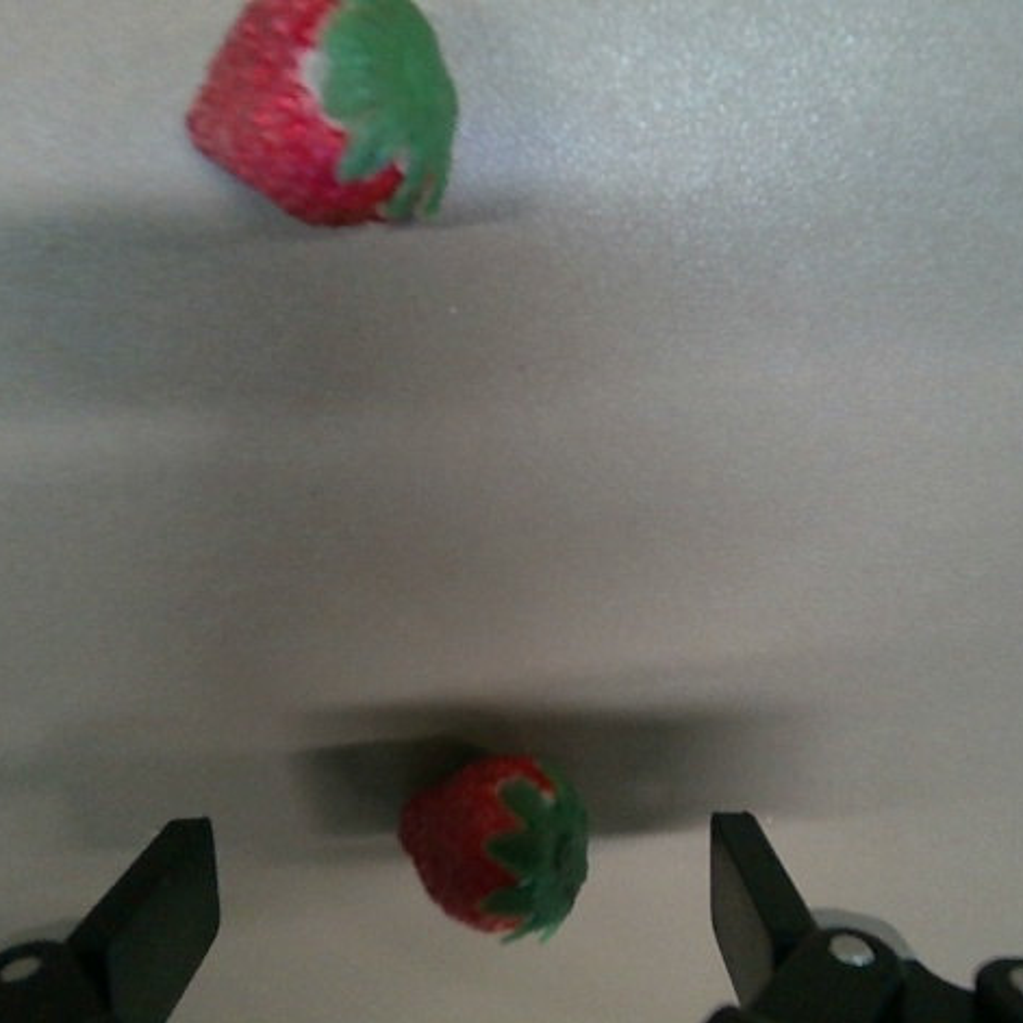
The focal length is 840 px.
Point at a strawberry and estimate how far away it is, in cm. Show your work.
Location: (324, 103)
Endpoints: (190, 112), (455, 112)
Span in pixels = 455 - 190 = 265 px
True span: about 3.5 cm
Depth = focal length * true span / span in pixels = 840 * 3.5 / 265 = 11.1 cm
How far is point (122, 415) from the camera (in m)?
0.137
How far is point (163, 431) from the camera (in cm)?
13.8
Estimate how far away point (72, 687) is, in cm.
15.4
